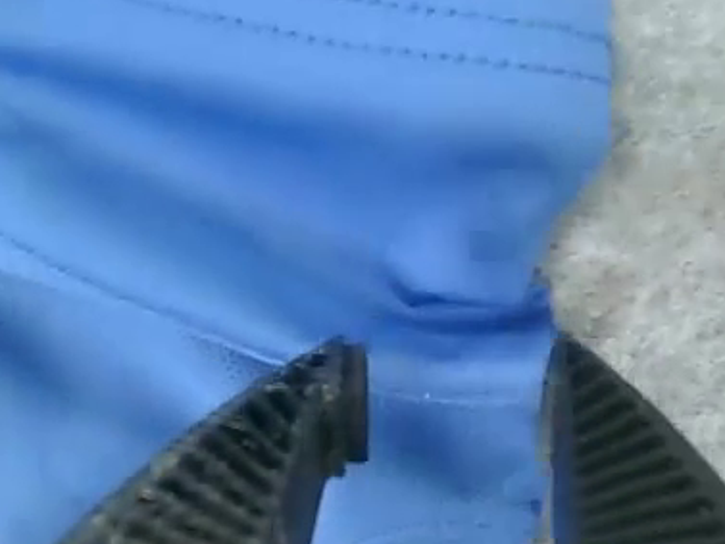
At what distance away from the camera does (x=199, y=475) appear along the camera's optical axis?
0.10 metres

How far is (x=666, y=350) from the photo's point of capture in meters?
0.16

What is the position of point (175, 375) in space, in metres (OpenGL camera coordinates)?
(-0.034, -0.019, -0.164)

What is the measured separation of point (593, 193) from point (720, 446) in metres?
0.06

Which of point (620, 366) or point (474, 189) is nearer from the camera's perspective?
point (474, 189)

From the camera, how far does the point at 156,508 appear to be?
0.10 metres

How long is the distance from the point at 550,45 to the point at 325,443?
6.8 centimetres

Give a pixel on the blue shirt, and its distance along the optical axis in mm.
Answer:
[199, 127], 140 mm

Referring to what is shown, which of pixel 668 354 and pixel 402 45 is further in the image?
pixel 668 354

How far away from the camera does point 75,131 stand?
0.467 ft

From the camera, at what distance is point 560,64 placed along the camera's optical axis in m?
0.13

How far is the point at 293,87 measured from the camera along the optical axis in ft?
0.44

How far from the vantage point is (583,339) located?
0.534 ft

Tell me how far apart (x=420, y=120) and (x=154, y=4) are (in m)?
0.04

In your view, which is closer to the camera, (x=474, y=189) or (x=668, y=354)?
(x=474, y=189)

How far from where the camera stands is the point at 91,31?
134 mm

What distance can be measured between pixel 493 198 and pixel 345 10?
0.04 m

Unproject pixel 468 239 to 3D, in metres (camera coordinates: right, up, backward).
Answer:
(0.018, 0.005, -0.144)
